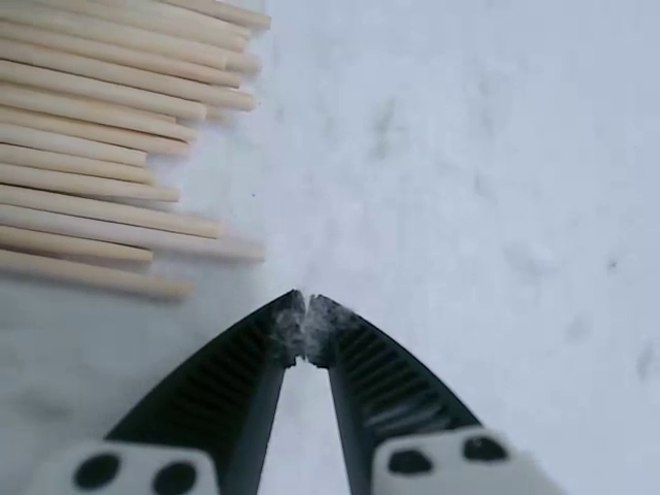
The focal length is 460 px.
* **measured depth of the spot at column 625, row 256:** 195 mm
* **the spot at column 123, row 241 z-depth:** 142 mm
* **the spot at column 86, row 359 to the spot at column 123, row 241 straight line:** 36 mm
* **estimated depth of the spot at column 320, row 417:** 150 mm
